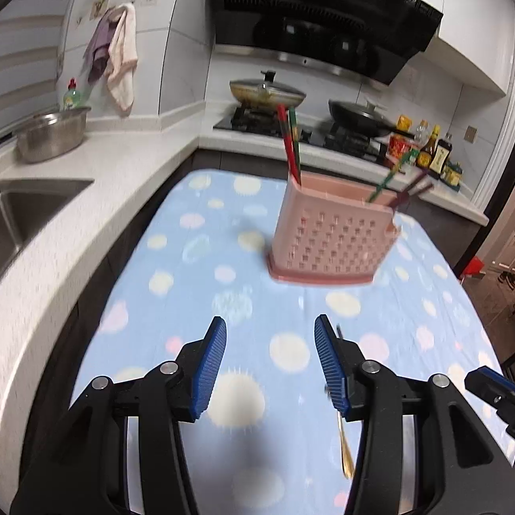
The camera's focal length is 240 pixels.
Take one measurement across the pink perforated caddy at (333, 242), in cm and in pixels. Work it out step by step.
True span ≈ 15.9 cm
Edges: (322, 284), (350, 181)
Span in the image = sqrt((350 - 322)^2 + (284 - 181)^2) = 107 px
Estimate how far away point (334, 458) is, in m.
0.178
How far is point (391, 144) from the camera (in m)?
1.068
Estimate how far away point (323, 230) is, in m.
0.300
